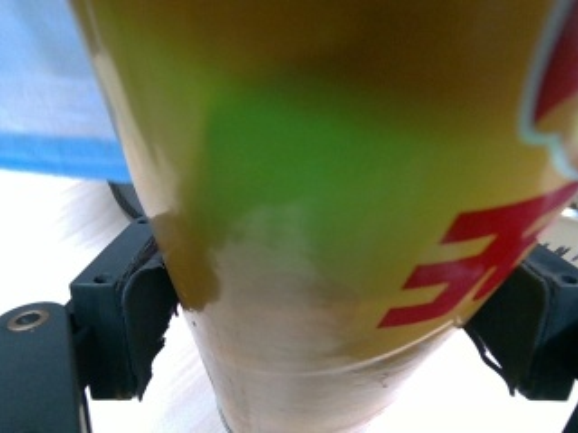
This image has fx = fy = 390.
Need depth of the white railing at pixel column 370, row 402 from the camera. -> I can't tell, because I don't see any white railing.
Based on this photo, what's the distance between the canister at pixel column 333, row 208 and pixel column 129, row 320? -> About 4.9cm apart.
